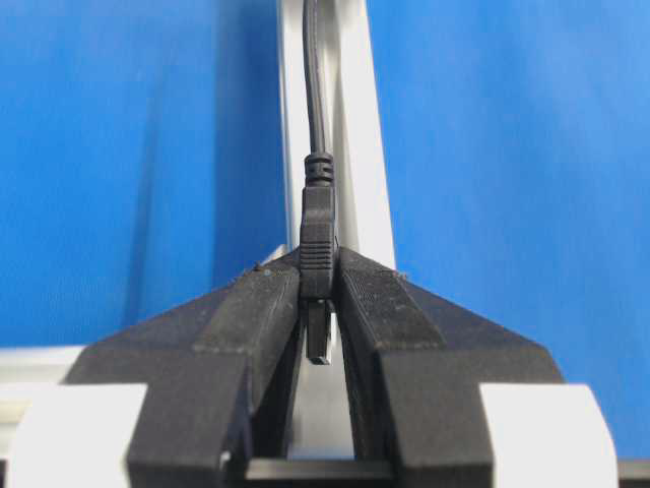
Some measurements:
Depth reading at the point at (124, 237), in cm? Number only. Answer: 20.2
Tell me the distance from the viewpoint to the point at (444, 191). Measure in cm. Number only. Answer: 22.4
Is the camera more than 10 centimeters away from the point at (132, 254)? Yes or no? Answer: Yes
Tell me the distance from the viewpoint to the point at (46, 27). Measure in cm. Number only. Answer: 23.1
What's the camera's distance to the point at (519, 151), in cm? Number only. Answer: 23.5
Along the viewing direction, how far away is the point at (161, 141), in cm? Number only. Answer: 21.8
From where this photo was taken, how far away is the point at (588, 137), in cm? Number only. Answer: 24.2
